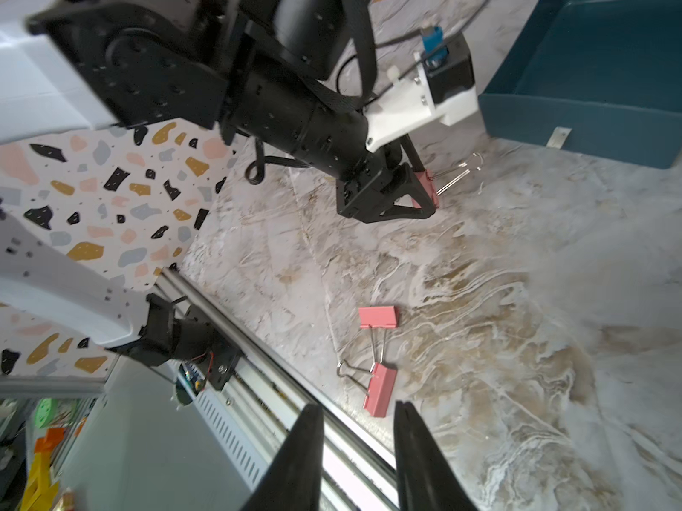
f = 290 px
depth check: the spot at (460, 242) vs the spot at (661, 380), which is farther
The spot at (460, 242).
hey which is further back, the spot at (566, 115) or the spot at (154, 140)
The spot at (154, 140).
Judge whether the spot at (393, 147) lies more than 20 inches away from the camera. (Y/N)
N.
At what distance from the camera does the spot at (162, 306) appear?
18.5 inches.
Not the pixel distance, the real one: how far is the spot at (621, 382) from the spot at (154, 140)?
34.3 inches.
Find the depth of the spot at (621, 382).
8.7 inches.
